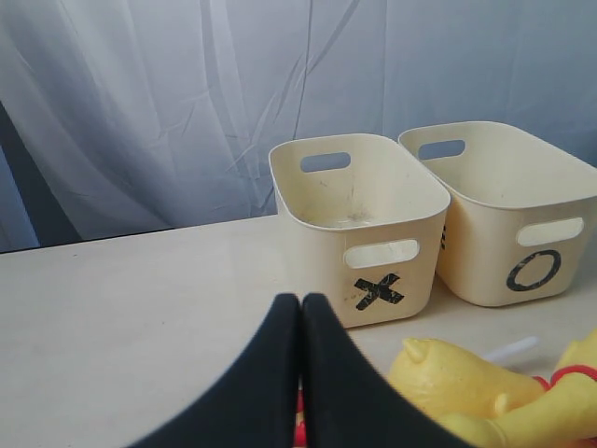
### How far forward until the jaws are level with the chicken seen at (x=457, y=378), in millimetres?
164 millimetres

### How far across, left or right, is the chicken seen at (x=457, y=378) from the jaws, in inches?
4.4 inches to the right

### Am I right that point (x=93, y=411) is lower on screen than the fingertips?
yes

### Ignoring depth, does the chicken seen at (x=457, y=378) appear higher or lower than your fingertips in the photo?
lower

